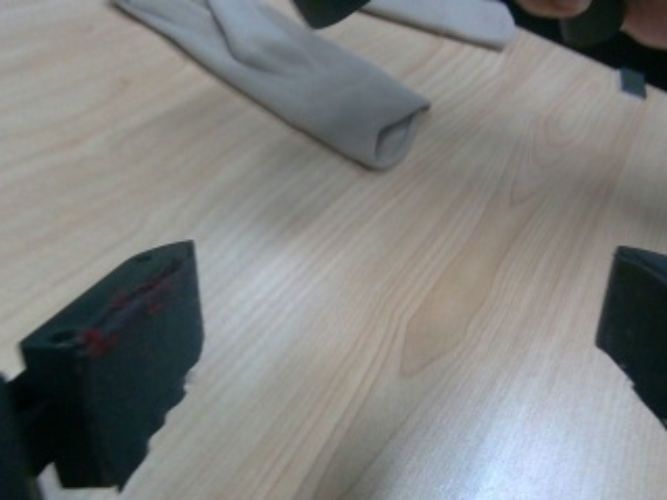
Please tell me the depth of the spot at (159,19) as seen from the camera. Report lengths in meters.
The spot at (159,19) sits about 0.31 m away.
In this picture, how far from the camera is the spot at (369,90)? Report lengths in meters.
I'd say 0.28 m.
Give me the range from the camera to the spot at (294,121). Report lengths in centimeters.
The depth is 26 cm.
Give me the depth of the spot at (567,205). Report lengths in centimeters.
I'd say 25 cm.
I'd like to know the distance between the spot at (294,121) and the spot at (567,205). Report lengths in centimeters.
They're about 16 cm apart.
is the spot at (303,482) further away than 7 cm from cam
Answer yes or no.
yes
